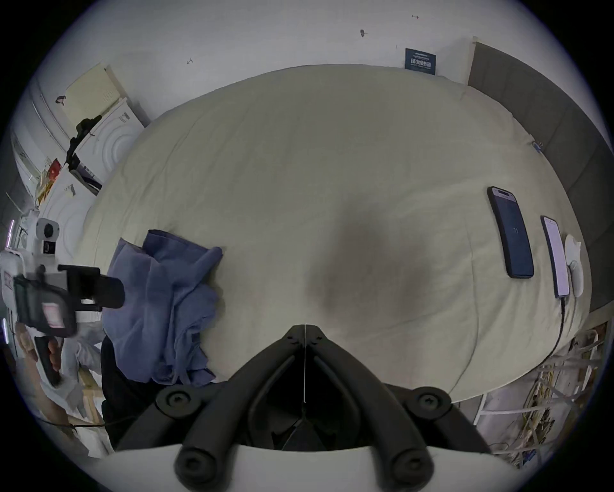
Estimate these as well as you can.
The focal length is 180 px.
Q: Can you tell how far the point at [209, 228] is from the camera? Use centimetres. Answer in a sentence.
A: The point at [209, 228] sits 24.1 cm from the camera.
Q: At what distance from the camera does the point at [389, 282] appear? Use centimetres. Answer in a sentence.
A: The point at [389, 282] has a depth from the camera of 17.4 cm.
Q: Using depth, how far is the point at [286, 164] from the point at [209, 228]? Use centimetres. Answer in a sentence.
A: Measured point to point, the point at [286, 164] and the point at [209, 228] are 15.2 cm apart.
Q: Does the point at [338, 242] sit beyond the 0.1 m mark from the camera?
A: Yep
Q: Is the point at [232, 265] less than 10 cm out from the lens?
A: Nope
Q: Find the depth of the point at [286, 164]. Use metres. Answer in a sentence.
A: The camera is separated from the point at [286, 164] by 0.263 m.
